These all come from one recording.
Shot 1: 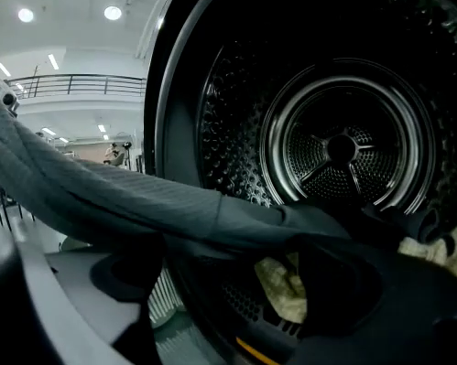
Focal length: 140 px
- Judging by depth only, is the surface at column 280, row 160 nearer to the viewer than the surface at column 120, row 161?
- Yes.
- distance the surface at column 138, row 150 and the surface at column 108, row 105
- 70.4 inches.
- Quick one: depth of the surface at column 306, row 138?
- 17.4 inches.
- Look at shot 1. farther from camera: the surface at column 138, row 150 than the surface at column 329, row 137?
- Yes.
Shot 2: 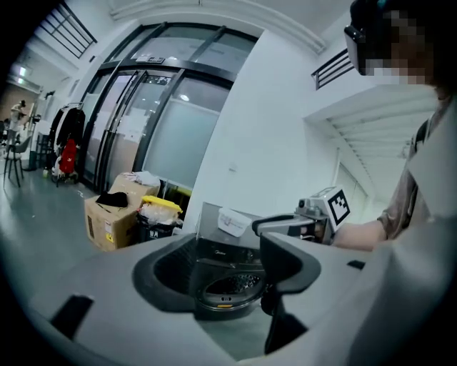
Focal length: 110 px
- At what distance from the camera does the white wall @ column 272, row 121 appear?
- 49.4 inches.
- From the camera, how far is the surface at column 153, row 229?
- 32.3 inches.
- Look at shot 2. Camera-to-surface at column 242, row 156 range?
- 49.4 inches.
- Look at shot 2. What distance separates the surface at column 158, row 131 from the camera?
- 53.5 inches.
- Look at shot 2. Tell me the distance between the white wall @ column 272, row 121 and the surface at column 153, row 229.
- 71.1 inches.
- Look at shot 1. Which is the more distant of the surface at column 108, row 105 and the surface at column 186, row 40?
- The surface at column 108, row 105.
